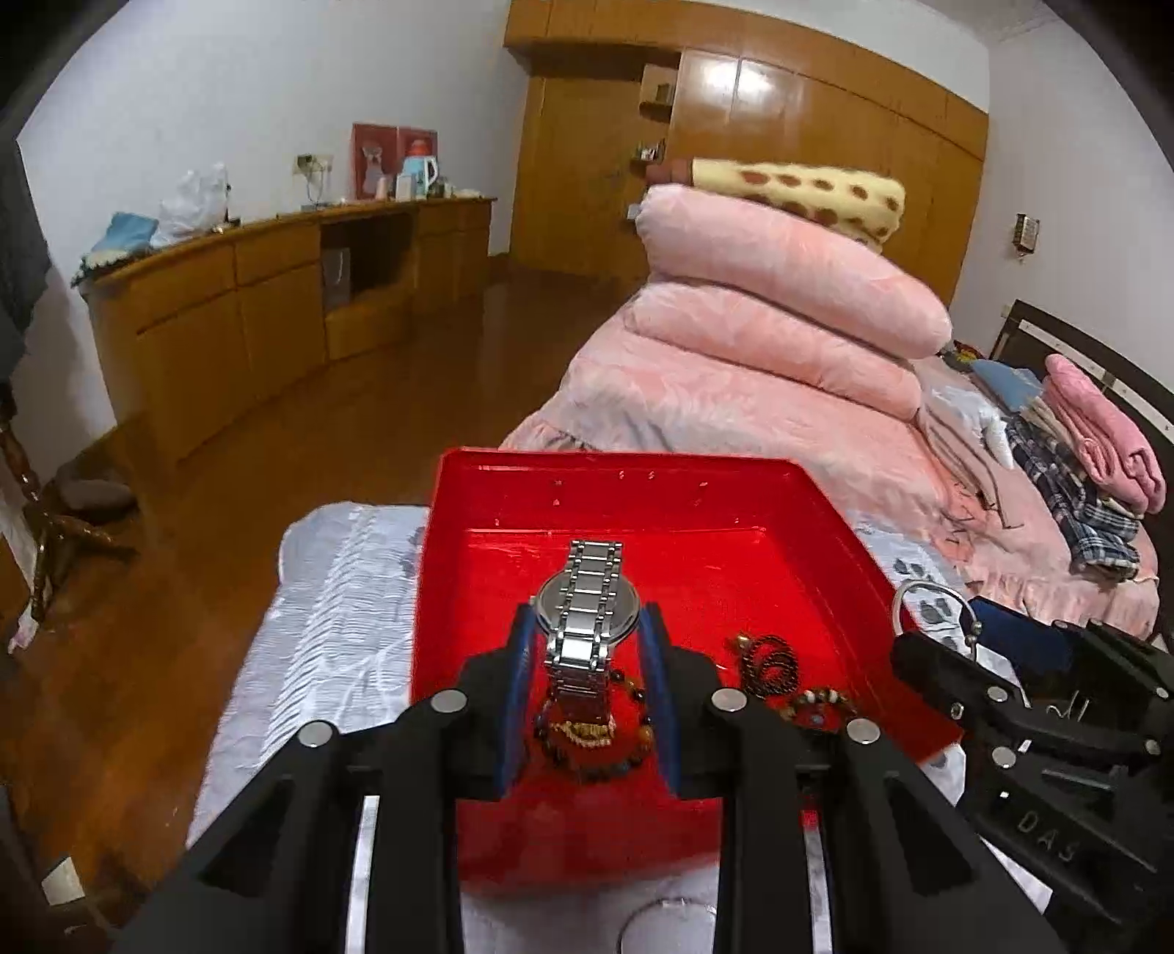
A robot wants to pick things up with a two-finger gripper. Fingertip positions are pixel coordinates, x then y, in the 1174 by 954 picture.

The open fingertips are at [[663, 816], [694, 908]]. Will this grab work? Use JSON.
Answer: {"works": true}

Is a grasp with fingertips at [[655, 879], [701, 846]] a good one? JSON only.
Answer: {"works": false, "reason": "slips"}

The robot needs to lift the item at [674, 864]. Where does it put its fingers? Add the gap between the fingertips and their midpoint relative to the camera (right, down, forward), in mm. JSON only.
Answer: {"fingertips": [[671, 837], [687, 887]], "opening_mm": 27, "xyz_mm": [41, 160, 148]}

